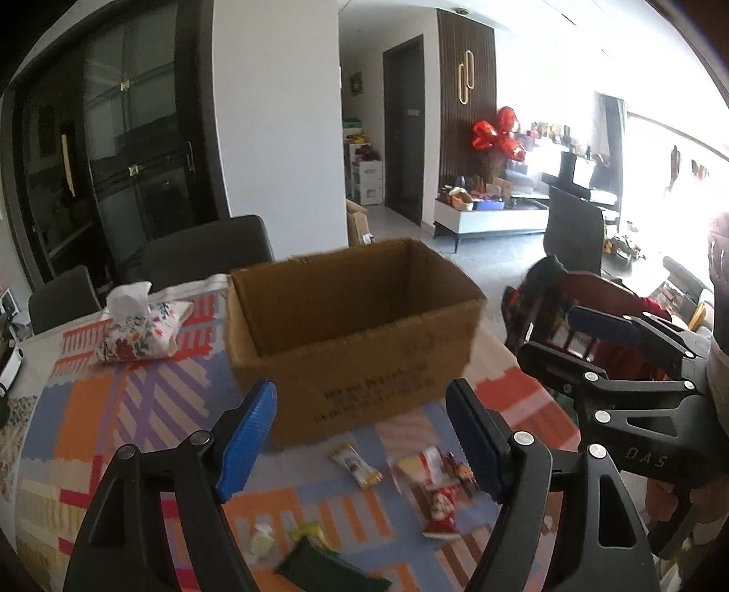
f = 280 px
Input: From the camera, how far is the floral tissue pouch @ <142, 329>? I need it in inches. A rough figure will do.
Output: Approximately 14 in
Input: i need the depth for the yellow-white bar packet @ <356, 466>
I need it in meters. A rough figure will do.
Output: Approximately 0.26 m
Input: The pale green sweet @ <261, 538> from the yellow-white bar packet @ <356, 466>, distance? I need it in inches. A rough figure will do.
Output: Approximately 5 in
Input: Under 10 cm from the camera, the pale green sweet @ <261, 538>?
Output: No
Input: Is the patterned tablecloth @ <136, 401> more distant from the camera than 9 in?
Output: Yes
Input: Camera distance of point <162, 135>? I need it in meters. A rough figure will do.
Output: Approximately 0.92 m
